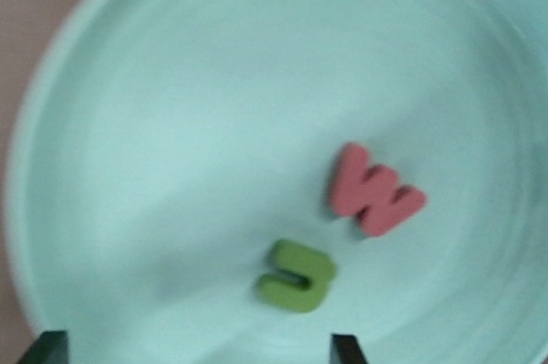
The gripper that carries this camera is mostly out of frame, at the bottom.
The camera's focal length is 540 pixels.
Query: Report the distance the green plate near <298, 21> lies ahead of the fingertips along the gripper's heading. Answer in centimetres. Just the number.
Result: 2.5
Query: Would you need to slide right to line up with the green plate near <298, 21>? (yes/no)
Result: Yes
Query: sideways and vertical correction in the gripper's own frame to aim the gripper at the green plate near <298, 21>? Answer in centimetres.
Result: 3.1 to the right, then 10.3 up
